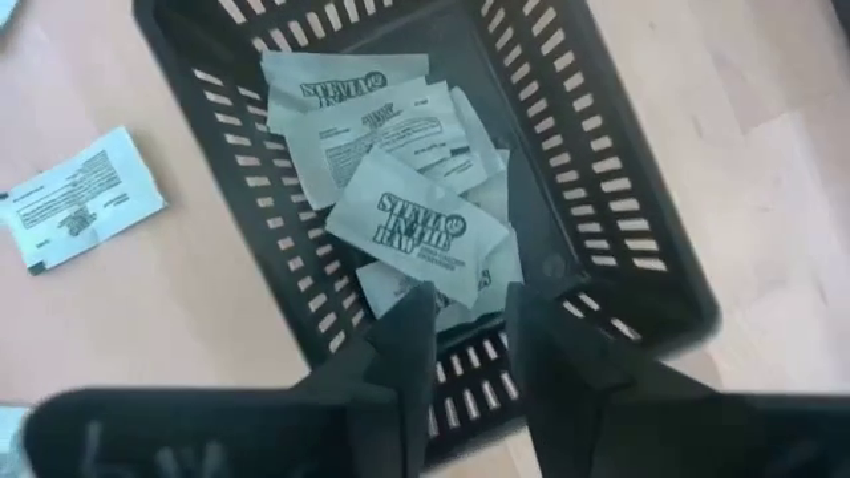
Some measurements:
With 3 centimetres more along my pointing direction, would I still be short of the black tray at pixel (x=600, y=187)?

yes

In the wrist cam, what up/down offset separates the end effector's pointing axis from the black tray at pixel (x=600, y=187)? I need it in centimetres. No need to be exact. Say it as you would aloud.

up by two centimetres

Give me the fingertip distance to the top packet at pixel (x=419, y=230). I need it in centimetres. No need to be exact. Say it as you would aloud.

six centimetres

To grab the black tray at pixel (x=600, y=187), do I steer left or right?

right

